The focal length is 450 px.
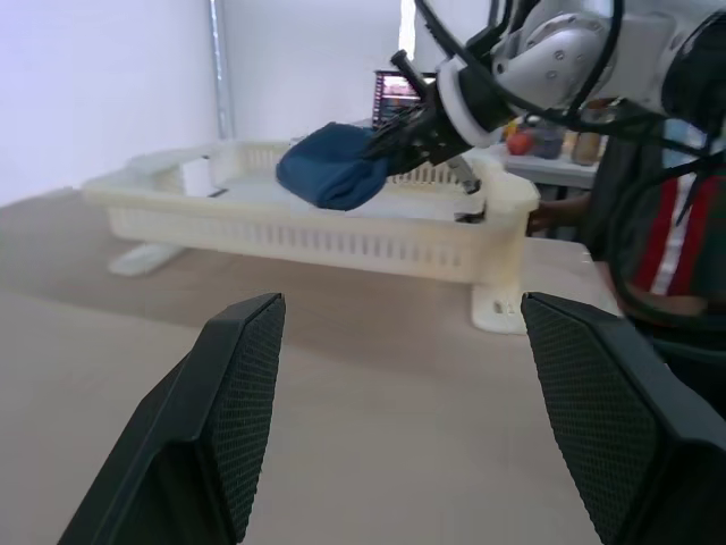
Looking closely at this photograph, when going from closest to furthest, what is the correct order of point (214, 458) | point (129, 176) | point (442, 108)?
point (214, 458)
point (442, 108)
point (129, 176)

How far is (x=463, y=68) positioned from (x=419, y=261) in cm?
13.0

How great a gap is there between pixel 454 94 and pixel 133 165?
1.050 feet

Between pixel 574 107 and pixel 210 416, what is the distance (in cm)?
28.5

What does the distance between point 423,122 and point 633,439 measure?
28.3 cm

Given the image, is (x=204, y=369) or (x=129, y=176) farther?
(x=129, y=176)

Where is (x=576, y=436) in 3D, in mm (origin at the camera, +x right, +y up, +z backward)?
(38, -29, -78)

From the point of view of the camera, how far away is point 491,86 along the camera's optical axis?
27.7 centimetres

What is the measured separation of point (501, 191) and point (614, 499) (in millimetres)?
336

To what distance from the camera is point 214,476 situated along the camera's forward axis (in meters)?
0.061

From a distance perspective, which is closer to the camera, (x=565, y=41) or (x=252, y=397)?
(x=252, y=397)

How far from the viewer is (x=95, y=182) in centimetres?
37.3

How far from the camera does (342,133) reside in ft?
1.205

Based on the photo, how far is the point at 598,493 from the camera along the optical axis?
0.071 m

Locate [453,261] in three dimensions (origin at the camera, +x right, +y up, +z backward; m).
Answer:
(0.061, 0.009, -0.304)

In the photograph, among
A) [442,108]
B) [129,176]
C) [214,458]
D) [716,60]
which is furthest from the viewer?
[129,176]

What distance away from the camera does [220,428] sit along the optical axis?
2.48 inches

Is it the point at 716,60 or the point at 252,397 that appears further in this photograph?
the point at 716,60

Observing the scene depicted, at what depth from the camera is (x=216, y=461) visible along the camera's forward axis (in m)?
0.061

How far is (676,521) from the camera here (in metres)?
0.058

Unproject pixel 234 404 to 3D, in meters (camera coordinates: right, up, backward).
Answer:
(-0.020, -0.020, -0.068)

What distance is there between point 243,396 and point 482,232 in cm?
23.4

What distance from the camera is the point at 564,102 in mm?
271
